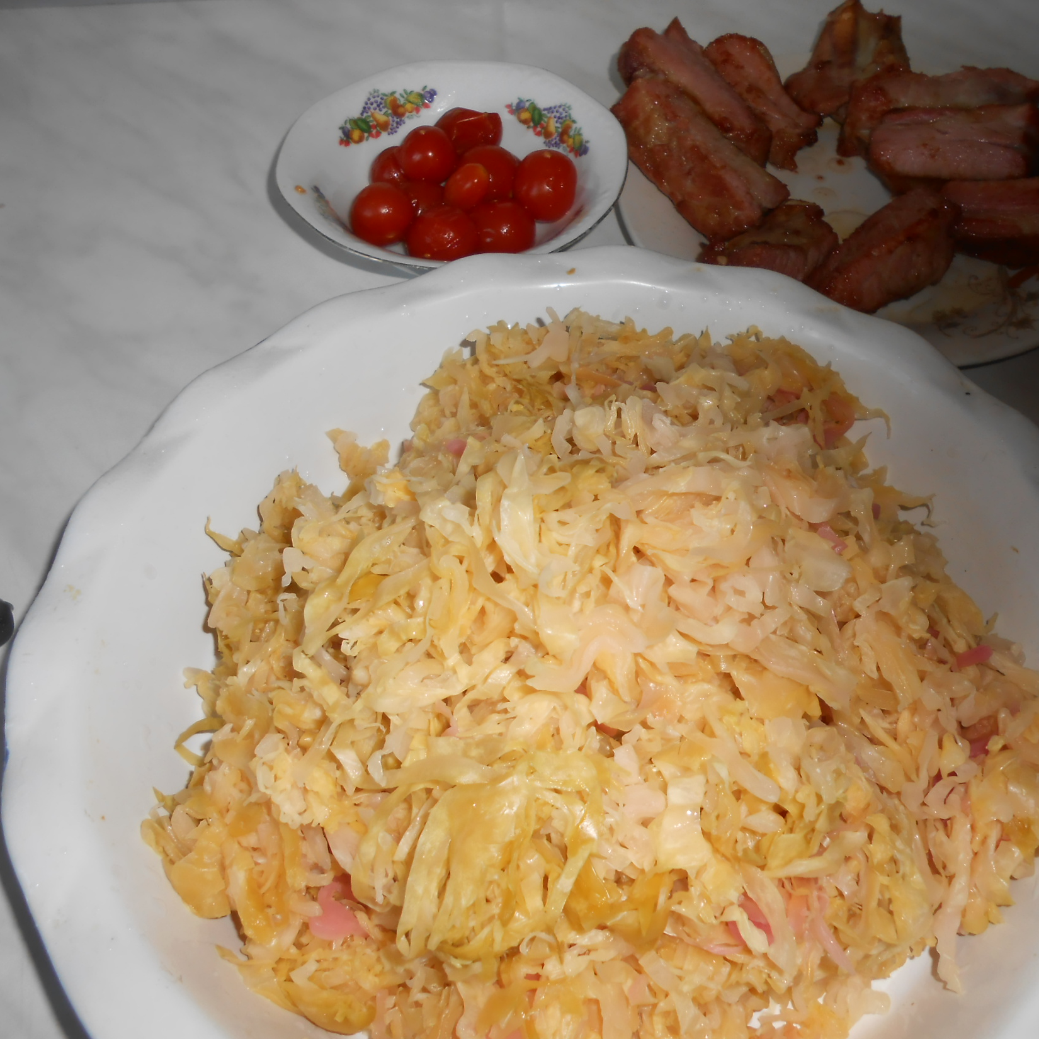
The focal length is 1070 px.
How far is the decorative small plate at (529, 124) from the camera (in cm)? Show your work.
Edge pixels: (278, 188), (625, 135)
Real size ~ 16.4 cm
Size in the image = sqrt((625 - 278)**2 + (188 - 135)**2) = 351 px
Distance = focal length * real size / size in the image = 1070 * 16.4 / 351 = 50.0 cm
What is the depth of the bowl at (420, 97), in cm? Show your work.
Edge pixels: (278, 191), (623, 136)
Real size ~ 16.4 cm
Size in the image = sqrt((623 - 278)**2 + (191 - 136)**2) = 349 px
Distance = focal length * real size / size in the image = 1070 * 16.4 / 349 = 50.3 cm
